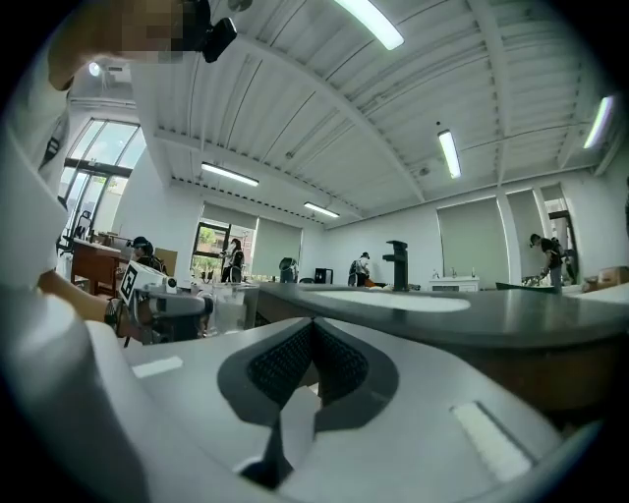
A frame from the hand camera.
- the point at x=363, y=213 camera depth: 459 cm
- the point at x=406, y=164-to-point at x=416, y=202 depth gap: 98 cm
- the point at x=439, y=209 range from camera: 309 cm
